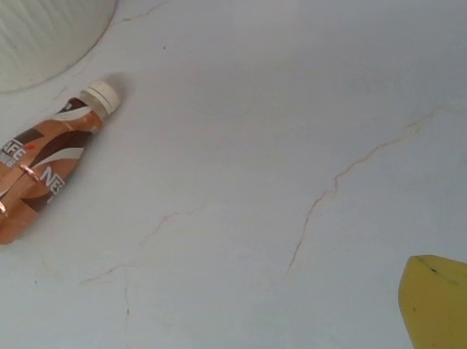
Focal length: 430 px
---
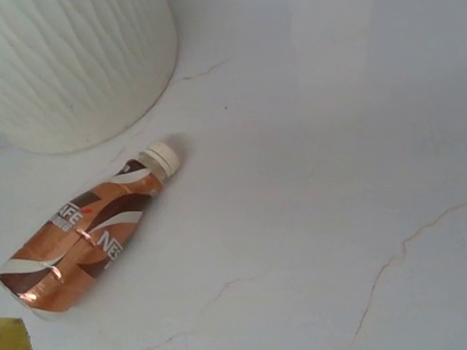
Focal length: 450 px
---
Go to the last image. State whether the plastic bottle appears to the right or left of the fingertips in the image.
left
